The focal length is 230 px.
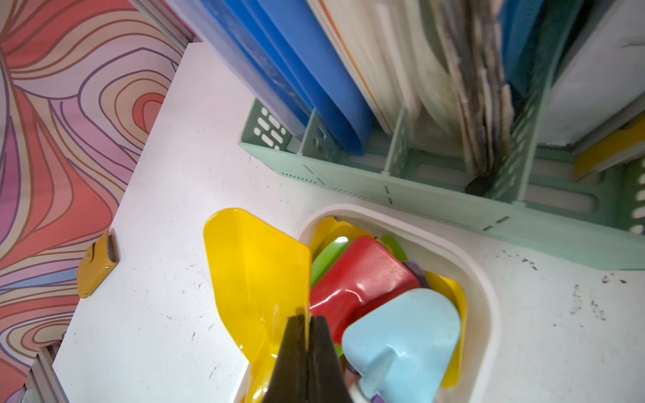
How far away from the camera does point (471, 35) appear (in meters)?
0.103

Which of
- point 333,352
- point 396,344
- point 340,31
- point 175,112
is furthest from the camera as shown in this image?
point 175,112

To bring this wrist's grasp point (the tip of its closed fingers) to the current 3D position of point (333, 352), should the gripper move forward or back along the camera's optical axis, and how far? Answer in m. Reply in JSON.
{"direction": "back", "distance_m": 0.027}

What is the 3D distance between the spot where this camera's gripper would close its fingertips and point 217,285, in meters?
0.065

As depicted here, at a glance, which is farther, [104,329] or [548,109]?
[104,329]

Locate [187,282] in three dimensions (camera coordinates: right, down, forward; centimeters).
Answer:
(-19.4, 11.9, 35.4)

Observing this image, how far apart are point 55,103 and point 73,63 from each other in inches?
3.05

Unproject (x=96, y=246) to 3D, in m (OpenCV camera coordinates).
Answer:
(-0.435, 0.086, 0.457)

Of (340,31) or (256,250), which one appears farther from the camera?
(340,31)

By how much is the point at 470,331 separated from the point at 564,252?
0.298 feet

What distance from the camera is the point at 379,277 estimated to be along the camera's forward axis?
7.50 inches

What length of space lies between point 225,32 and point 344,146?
15.7 centimetres

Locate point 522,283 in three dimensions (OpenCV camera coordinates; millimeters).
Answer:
(182, 66, 194)

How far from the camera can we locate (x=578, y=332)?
0.174 meters

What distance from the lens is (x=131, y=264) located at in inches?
16.65

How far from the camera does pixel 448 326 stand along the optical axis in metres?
0.163

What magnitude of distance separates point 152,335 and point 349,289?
1.159ft

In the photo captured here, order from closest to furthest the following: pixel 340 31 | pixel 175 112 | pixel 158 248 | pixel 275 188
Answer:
pixel 340 31 → pixel 275 188 → pixel 158 248 → pixel 175 112

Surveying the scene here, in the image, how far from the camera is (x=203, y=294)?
0.335 m

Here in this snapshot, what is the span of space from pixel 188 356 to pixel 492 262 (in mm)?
392

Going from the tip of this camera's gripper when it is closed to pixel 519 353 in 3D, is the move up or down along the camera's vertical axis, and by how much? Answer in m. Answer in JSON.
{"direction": "down", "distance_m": 0.066}

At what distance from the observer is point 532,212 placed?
133mm

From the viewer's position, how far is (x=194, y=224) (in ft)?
1.237

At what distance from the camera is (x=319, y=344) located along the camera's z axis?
7.2 cm

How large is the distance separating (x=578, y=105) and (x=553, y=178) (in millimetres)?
67

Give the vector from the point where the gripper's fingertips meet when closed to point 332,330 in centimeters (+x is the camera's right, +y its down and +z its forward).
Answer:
(1.9, 5.8, 10.7)
